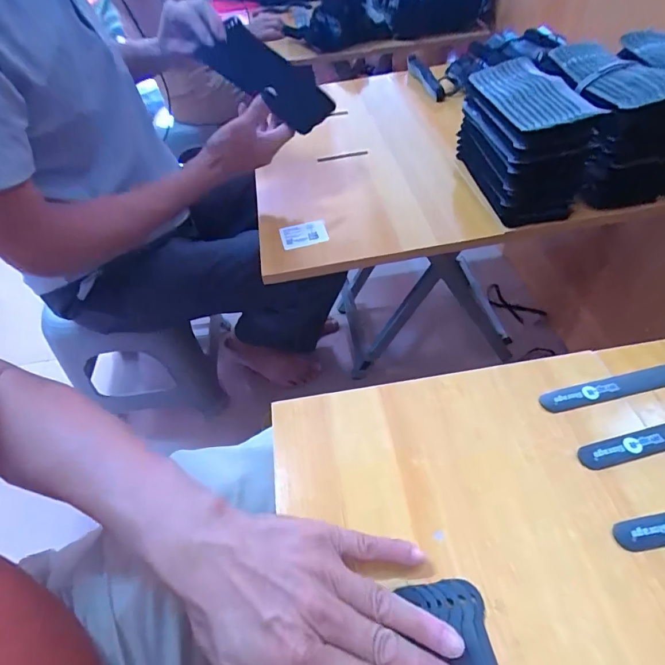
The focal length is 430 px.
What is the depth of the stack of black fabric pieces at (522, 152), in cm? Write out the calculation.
Edges: (524, 57), (524, 226)
Real span ≈ 21.8 cm
Apparent span = 226 − 57 = 169 px
Depth = focal length × real span / apparent span = 430 × 21.8 / 169 = 55.5 cm
